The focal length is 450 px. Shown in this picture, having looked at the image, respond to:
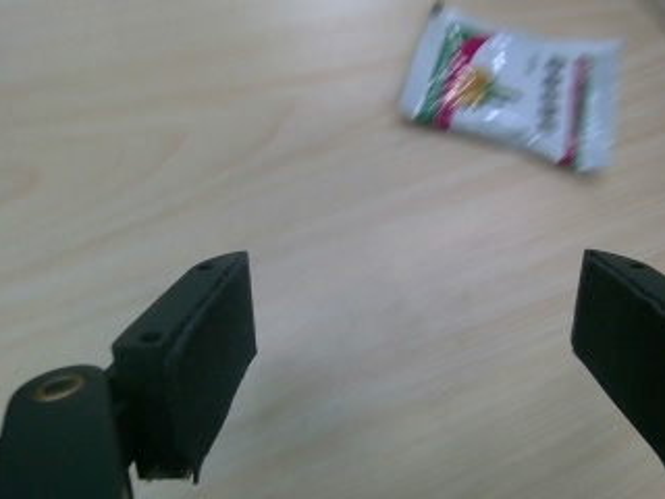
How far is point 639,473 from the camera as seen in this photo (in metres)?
0.128

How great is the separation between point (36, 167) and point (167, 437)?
13.5cm

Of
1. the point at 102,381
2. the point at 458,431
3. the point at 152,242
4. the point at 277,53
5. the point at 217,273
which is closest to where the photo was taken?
the point at 102,381

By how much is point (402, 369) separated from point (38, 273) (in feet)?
0.384

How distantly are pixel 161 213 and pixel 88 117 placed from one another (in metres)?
0.050

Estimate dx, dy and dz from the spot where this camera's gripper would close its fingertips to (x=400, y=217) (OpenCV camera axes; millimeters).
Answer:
(5, -19, 47)

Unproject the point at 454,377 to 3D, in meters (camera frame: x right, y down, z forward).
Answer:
(0.038, 0.040, 0.138)

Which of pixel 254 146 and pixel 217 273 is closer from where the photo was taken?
pixel 217 273

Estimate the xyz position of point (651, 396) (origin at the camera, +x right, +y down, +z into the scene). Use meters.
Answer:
(0.053, 0.025, 0.071)

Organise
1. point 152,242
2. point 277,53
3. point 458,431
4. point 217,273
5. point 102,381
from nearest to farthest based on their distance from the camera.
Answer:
point 102,381, point 217,273, point 458,431, point 152,242, point 277,53

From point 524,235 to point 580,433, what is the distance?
0.067m

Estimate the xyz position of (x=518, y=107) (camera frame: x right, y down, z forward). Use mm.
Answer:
(76, -58, 177)

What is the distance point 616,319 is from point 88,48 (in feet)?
0.667

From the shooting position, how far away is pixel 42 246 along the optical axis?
0.496 feet

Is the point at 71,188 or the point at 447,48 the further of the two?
the point at 447,48

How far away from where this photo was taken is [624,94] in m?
0.185

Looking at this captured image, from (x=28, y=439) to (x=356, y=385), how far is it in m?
0.094

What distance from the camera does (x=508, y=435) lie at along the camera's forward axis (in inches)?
5.19

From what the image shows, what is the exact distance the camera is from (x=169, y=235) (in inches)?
6.06

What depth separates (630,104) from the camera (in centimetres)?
18.3

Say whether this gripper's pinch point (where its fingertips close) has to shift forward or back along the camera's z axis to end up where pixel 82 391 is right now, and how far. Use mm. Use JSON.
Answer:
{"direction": "back", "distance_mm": 49}

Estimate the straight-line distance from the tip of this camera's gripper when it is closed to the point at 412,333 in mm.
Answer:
37

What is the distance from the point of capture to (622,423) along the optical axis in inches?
5.26

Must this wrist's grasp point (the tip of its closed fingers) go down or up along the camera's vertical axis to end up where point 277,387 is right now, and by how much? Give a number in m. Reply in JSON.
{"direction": "down", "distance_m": 0.034}

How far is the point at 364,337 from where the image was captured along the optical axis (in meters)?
0.142

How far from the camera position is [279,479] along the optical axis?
127 mm

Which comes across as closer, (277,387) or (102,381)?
(102,381)
